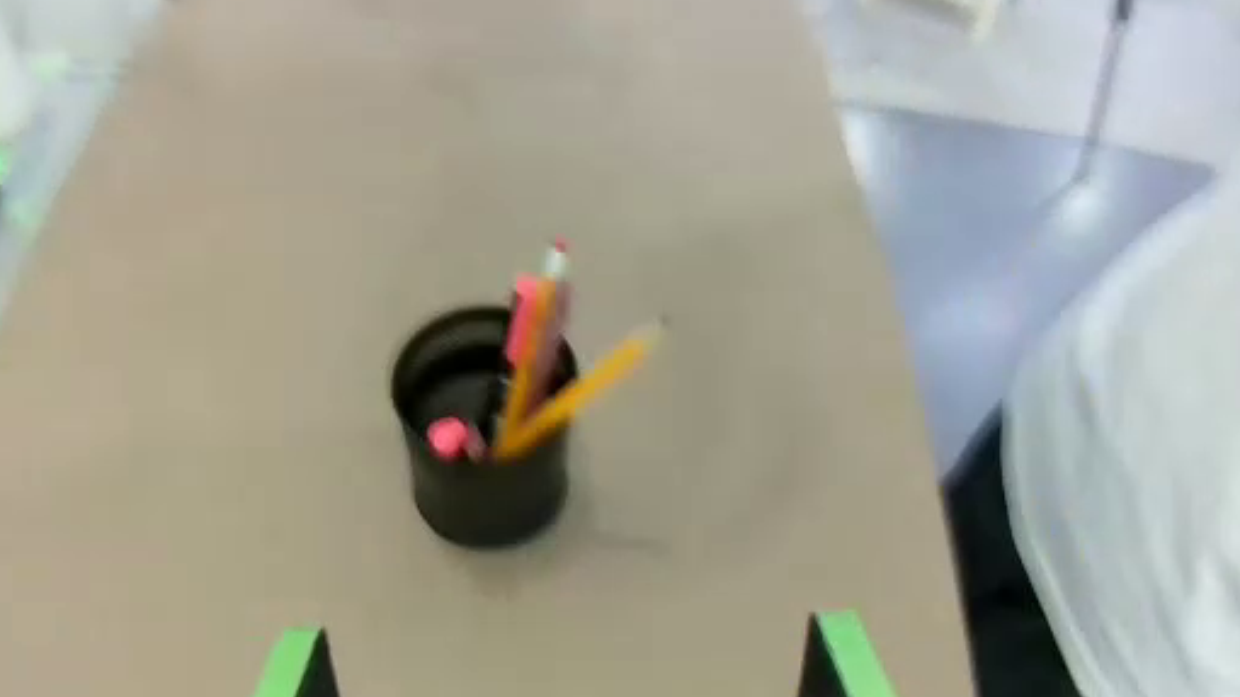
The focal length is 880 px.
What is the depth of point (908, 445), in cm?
48.3
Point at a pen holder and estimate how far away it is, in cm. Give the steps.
Position in the image: (476, 503)
Edge pixels: (456, 312), (507, 544)
Span in pixels = sqrt((507 - 456)^2 + (544 - 312)^2) = 238 px
True span: about 11.7 cm
Depth = focal length * true span / span in pixels = 880 * 11.7 / 238 = 43.3 cm
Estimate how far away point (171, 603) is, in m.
0.418
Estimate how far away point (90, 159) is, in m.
0.604
